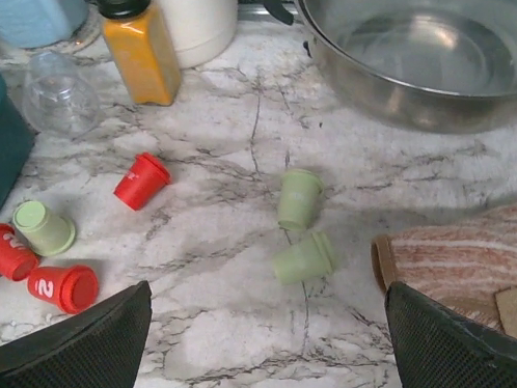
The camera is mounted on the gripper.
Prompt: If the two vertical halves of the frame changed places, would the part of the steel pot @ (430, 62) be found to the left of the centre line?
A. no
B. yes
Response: B.

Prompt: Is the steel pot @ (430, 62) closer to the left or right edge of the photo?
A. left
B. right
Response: B.

